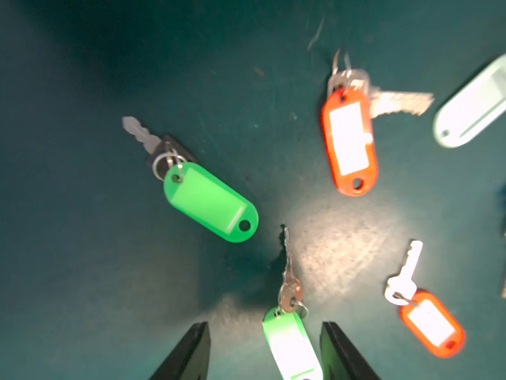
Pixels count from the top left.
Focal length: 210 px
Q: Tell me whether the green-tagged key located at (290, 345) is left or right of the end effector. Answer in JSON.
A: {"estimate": "right"}
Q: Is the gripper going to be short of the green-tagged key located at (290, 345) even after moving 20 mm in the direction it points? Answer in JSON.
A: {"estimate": false}
